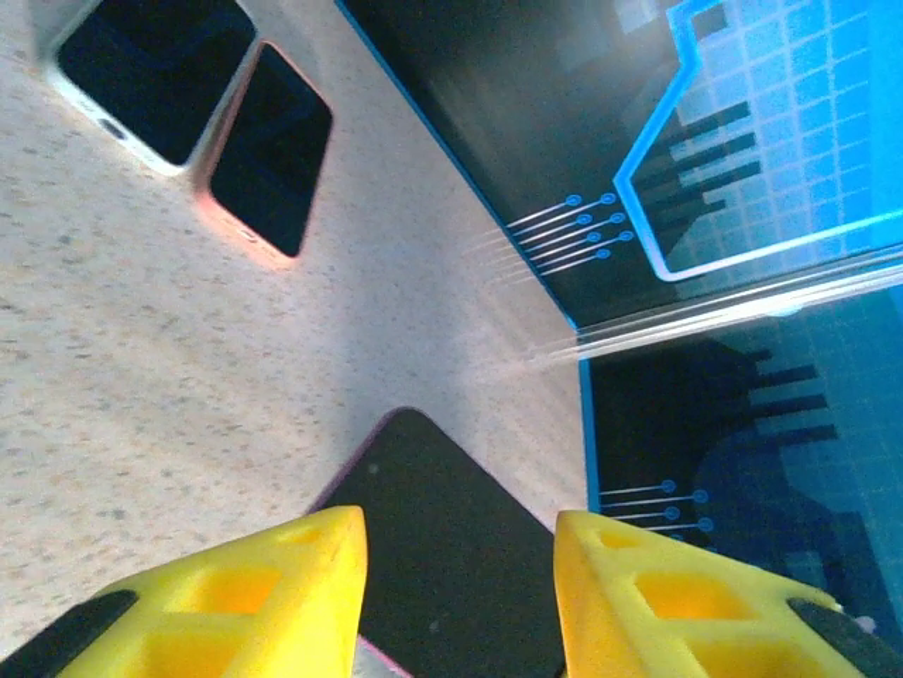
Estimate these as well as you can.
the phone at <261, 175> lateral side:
left
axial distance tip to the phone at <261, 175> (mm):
271
